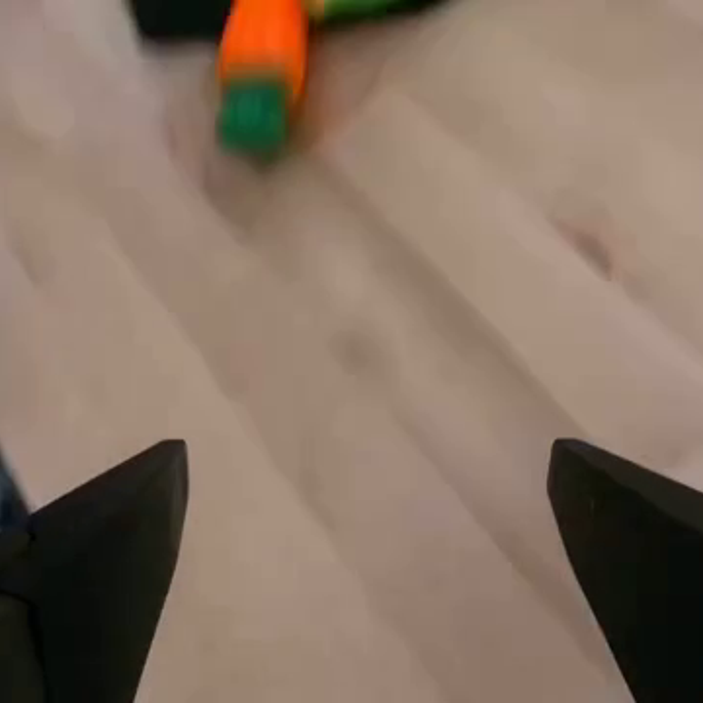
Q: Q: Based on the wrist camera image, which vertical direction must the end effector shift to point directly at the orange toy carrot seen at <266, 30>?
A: up
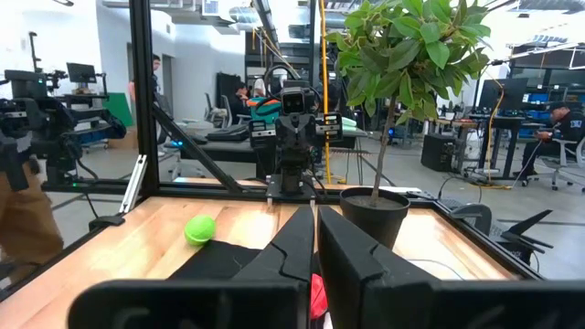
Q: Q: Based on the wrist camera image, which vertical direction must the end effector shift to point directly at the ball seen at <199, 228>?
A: down
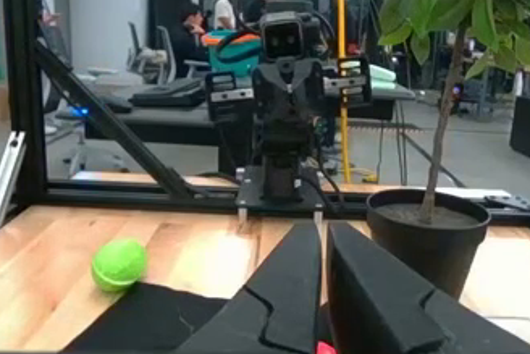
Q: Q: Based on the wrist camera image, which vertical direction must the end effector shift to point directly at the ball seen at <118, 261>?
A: down
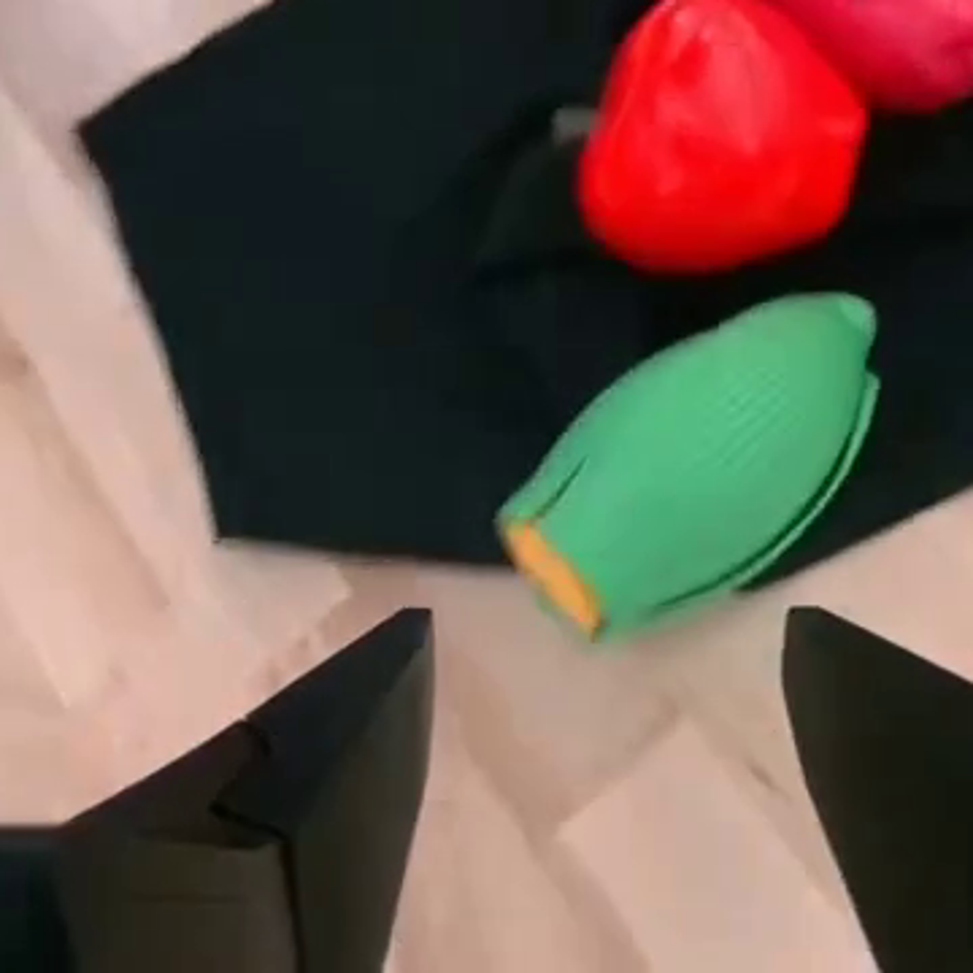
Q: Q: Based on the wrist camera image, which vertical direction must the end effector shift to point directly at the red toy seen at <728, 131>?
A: up
